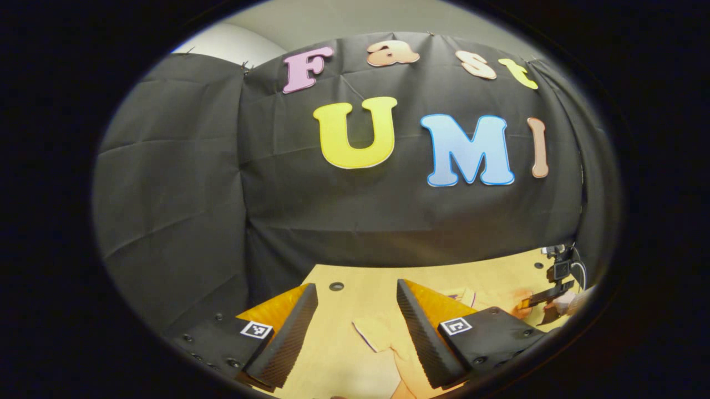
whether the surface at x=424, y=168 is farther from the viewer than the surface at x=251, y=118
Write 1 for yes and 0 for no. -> 0
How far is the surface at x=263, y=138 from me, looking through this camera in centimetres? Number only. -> 82.2
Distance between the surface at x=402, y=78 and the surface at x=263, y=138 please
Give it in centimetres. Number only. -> 81.0
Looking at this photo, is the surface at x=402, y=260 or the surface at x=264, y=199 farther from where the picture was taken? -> surface at x=264, y=199
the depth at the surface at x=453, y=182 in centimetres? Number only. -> 62.1
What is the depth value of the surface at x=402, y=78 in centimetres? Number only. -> 64.2
